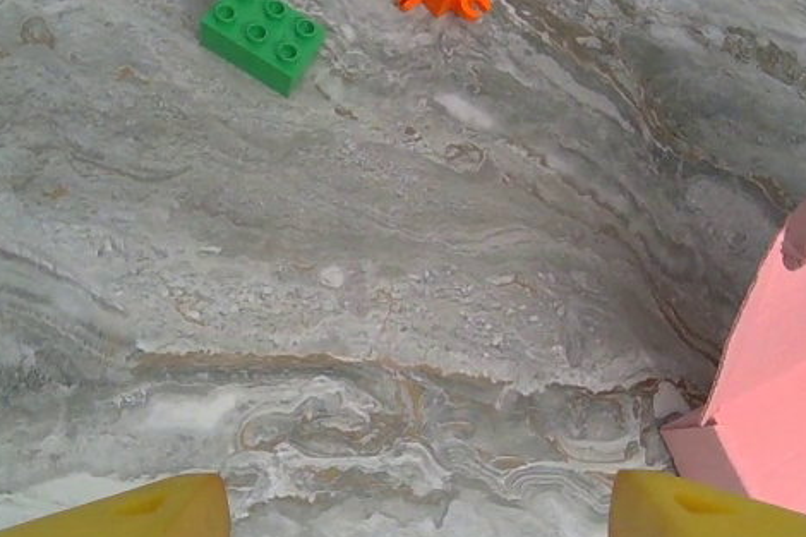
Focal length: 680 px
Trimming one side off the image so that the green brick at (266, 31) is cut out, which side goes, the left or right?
left
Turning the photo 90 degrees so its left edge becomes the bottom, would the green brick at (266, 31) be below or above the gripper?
below
